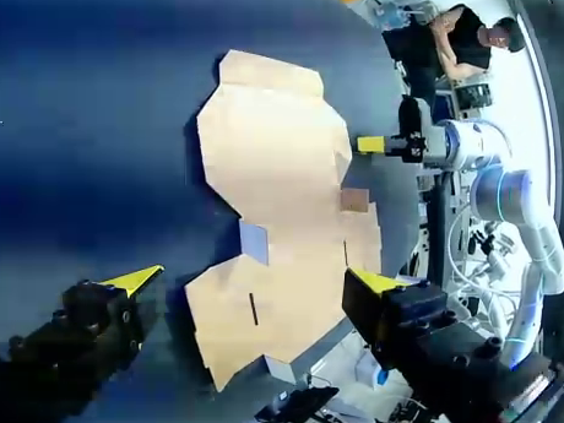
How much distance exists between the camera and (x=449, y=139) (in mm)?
379

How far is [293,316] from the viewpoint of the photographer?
32.2 centimetres

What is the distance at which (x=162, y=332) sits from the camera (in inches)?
7.91

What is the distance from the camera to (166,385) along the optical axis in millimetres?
198

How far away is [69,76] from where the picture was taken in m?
0.13

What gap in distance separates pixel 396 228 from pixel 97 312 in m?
0.62

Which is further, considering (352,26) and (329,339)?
(352,26)

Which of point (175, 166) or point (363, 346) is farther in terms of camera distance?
point (363, 346)

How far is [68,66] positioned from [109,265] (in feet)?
0.55

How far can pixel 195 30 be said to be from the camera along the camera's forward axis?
0.696 ft

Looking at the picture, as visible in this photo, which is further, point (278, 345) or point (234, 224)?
point (278, 345)

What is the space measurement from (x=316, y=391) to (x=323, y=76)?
49.61 inches

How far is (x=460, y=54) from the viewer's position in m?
1.05

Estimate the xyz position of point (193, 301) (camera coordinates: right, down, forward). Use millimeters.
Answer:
(-80, 85, 221)

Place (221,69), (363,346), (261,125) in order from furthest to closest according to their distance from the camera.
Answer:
(363,346) > (261,125) > (221,69)

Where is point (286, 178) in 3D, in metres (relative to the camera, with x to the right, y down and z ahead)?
(0.005, -0.039, 0.306)

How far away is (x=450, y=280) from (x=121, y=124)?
1.95m

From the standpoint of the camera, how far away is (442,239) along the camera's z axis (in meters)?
1.23

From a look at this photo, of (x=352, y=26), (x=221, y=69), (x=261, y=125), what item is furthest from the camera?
(x=352, y=26)

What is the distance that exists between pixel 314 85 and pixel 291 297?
0.30m

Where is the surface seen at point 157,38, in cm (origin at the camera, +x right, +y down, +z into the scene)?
(-11.6, -16.2, 18.4)

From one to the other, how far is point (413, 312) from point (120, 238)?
19.9cm

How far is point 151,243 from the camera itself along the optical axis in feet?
0.64
